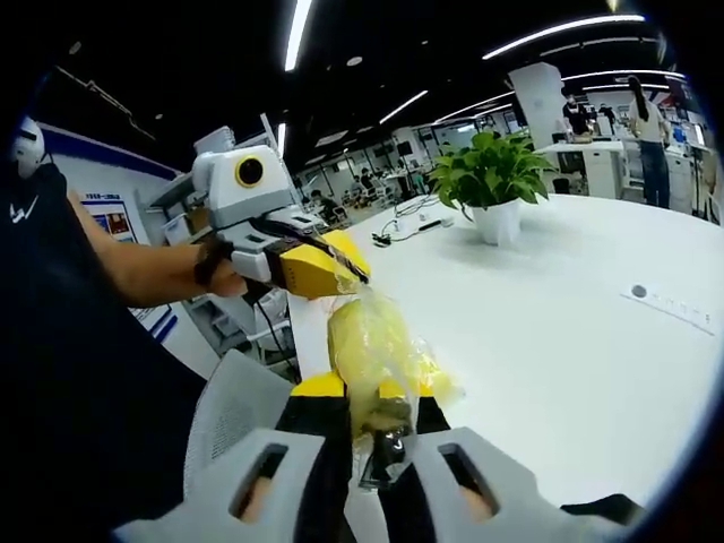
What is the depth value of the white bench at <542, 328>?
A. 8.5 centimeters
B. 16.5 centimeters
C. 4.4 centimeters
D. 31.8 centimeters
D
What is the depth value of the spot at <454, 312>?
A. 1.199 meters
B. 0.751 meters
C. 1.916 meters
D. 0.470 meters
D
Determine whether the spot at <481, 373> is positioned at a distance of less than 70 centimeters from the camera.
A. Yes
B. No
A
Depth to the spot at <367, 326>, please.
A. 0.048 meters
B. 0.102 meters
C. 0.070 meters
B
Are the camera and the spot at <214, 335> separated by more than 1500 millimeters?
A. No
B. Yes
B
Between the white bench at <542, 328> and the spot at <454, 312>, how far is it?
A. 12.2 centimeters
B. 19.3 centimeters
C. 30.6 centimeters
B
